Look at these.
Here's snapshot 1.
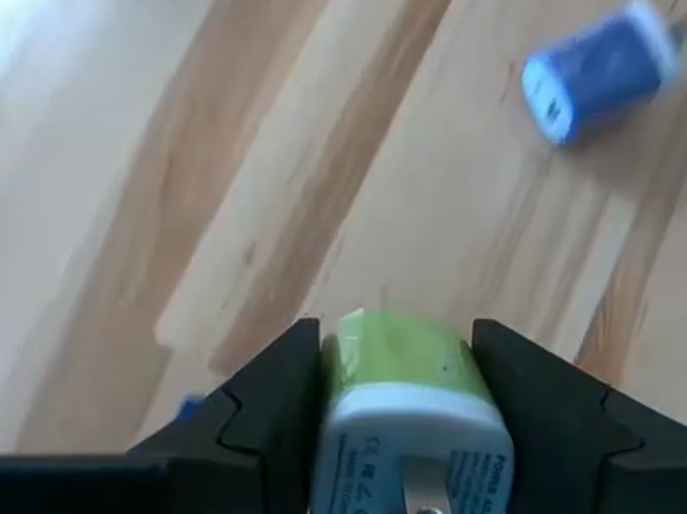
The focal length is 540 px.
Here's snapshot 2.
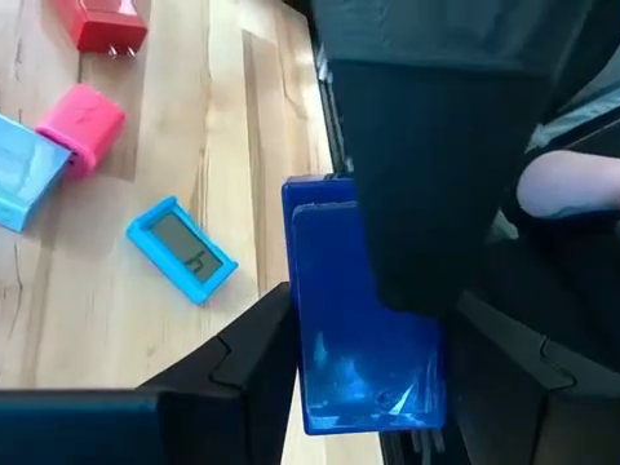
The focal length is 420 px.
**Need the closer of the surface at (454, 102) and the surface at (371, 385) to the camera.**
The surface at (454, 102).

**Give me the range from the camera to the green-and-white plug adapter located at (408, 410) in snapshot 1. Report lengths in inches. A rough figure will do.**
3 inches.

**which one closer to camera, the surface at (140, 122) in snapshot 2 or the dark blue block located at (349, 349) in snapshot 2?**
The dark blue block located at (349, 349) in snapshot 2.

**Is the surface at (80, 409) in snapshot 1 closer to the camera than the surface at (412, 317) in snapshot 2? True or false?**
False.

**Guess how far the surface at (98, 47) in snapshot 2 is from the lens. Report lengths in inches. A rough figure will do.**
12 inches.

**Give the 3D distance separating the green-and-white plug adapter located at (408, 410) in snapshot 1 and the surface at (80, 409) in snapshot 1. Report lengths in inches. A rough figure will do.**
6 inches.

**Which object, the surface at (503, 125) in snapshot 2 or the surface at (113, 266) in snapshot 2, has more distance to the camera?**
The surface at (113, 266) in snapshot 2.

